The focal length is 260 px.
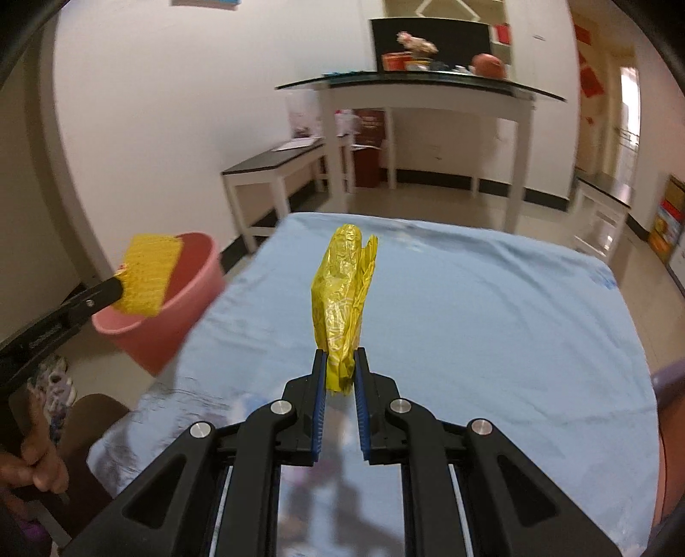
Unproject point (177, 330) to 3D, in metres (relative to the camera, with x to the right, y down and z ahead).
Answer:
(-0.183, 0.045, 0.253)

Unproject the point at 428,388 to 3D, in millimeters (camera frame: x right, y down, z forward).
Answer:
(67, 75, 185)

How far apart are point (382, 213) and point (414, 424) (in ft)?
4.990

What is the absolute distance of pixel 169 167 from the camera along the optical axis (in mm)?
755

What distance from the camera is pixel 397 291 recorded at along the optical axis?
27.2 cm

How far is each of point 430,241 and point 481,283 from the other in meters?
0.091

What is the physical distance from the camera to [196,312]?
268mm

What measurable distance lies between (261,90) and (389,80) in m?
0.911

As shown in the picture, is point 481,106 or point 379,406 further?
point 481,106

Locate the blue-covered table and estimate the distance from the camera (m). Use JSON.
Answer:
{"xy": [492, 309], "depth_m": 0.233}

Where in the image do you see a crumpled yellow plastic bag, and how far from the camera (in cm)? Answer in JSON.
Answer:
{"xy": [343, 296], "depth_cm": 12.7}

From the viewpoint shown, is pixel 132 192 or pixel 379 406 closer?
pixel 379 406

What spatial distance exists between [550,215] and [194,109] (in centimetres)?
219.3

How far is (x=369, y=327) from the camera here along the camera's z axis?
9.45 inches

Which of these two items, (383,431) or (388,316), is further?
(388,316)

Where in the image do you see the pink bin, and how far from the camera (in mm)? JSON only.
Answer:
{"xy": [171, 313], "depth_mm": 239}

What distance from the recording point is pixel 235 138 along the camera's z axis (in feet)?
3.381

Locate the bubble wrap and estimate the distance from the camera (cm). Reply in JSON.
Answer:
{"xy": [148, 274], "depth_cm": 17.0}

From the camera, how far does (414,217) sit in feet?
4.686

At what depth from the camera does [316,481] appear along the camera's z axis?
13.9 centimetres

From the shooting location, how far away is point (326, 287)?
5.18 inches
